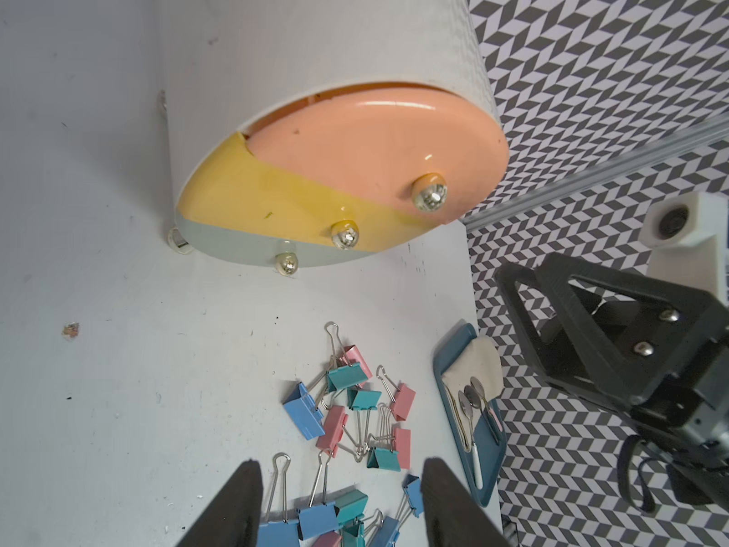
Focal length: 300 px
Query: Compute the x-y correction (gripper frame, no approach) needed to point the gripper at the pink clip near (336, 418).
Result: 1.3 centimeters to the right; 20.9 centimeters down
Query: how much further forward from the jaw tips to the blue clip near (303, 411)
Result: 18.0 centimeters
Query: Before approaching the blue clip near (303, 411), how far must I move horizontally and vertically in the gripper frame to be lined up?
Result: 2.5 centimeters to the left; 17.1 centimeters down
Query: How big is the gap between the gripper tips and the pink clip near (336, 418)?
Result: 29.3 centimeters
